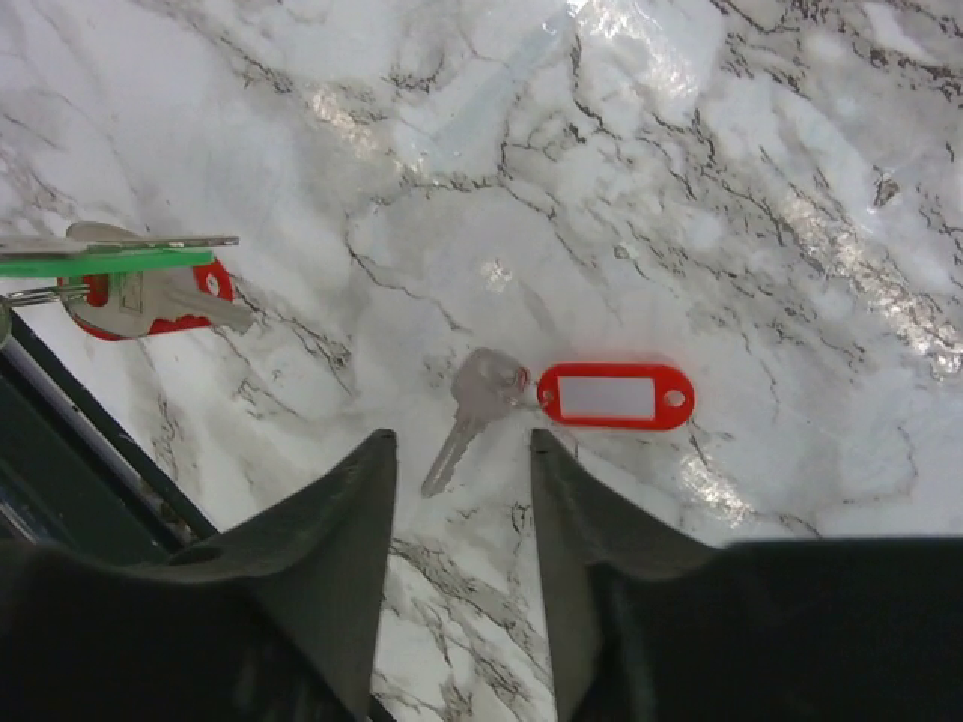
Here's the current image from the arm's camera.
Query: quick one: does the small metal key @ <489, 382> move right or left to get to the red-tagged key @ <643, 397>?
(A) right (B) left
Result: A
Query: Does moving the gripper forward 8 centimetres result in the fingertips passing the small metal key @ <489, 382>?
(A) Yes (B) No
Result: A
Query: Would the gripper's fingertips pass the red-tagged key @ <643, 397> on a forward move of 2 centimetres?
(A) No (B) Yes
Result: A
